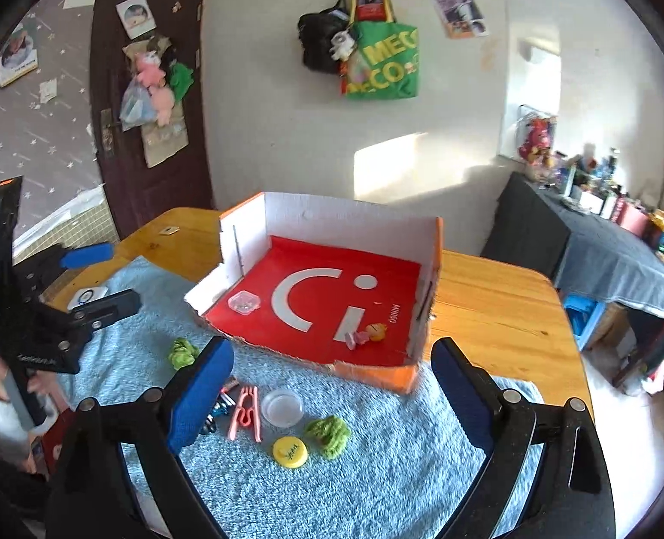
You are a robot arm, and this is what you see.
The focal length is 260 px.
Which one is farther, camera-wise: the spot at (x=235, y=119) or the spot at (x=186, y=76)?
spot at (x=235, y=119)
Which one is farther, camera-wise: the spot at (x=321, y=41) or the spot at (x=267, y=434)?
spot at (x=321, y=41)
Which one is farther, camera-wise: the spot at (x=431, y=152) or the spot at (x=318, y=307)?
spot at (x=431, y=152)
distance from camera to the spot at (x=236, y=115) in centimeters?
133.9
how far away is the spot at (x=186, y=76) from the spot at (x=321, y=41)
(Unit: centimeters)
81.6
